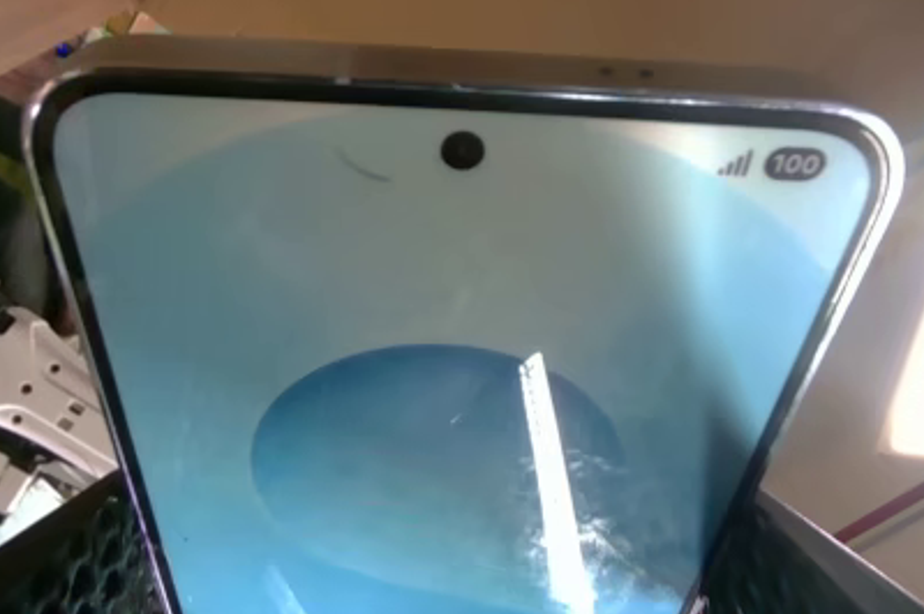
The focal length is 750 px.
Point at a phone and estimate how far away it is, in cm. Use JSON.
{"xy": [460, 275], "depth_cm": 6.7}
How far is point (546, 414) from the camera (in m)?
0.075
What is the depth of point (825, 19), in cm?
77.1
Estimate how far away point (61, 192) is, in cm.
6.4
